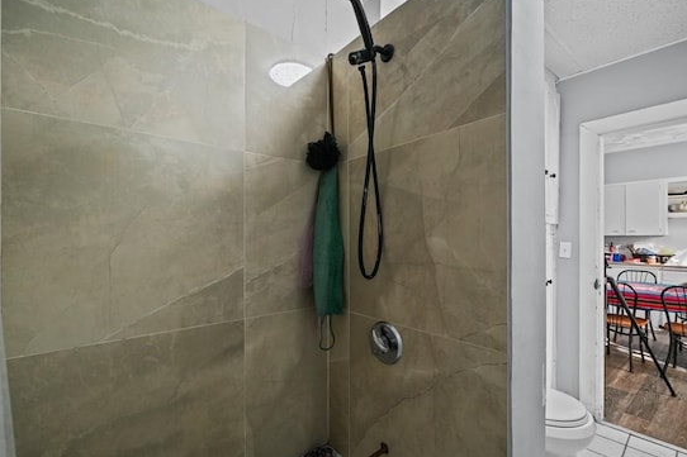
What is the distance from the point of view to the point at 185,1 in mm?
1039

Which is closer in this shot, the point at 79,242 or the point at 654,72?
the point at 79,242

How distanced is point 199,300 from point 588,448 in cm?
249

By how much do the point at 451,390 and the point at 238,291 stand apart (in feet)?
2.39

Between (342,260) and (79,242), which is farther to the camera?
(342,260)

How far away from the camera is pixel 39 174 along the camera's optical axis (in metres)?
0.81

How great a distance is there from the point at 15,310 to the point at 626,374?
4.37 metres

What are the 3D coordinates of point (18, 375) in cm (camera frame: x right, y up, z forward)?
(-77, -35, 77)

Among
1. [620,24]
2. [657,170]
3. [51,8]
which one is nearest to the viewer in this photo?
[51,8]

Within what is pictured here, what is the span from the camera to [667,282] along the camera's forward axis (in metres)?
4.47

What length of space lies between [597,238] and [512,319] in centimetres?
194

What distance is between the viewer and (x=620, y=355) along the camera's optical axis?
12.0 feet

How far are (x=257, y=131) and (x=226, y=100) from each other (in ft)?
0.44

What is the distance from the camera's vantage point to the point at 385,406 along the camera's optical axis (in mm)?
1128

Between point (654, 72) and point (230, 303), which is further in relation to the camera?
point (654, 72)

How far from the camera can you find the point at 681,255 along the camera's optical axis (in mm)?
4650

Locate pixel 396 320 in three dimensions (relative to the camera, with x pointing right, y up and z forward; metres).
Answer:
(0.18, -0.31, 1.10)

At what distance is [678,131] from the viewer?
4.05 meters

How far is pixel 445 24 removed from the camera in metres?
0.98

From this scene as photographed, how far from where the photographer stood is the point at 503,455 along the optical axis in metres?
0.81

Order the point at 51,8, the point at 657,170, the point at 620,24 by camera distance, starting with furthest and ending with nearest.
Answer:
the point at 657,170 > the point at 620,24 > the point at 51,8

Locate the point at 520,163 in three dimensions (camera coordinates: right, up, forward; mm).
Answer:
(436, 158, 832)

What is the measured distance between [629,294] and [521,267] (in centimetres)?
383
